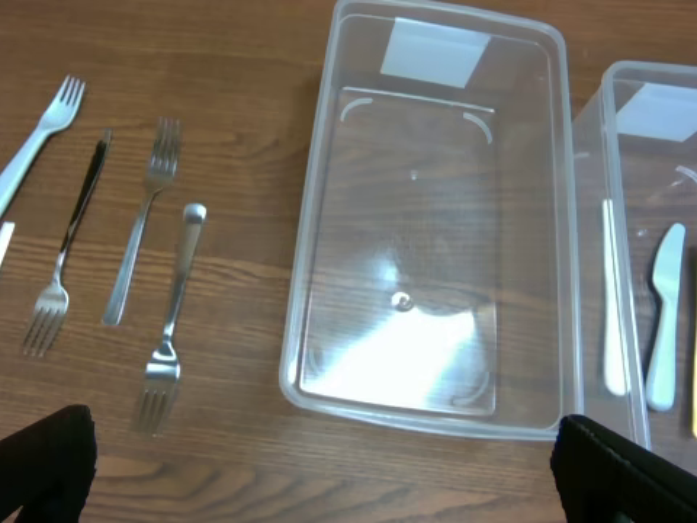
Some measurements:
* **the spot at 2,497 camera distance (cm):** 6.7
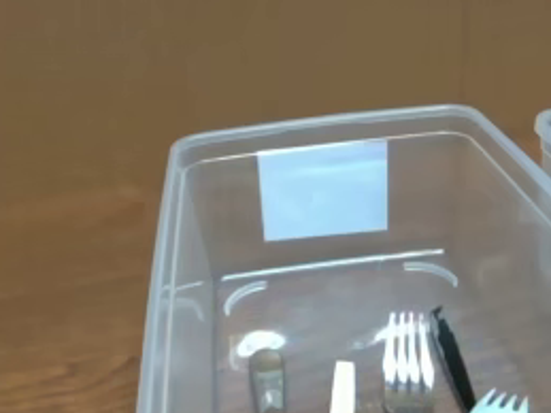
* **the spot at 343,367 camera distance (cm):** 36.6
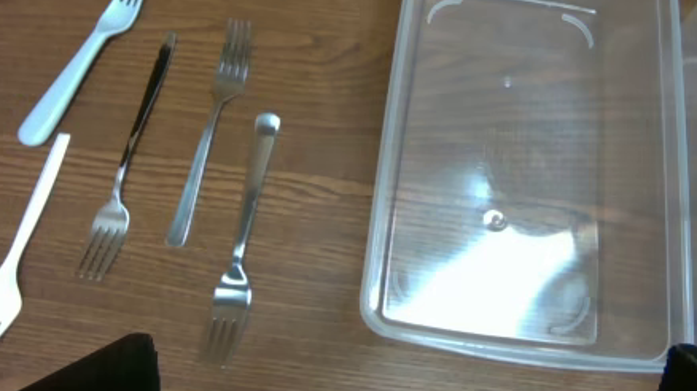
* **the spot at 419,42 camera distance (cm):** 43.0
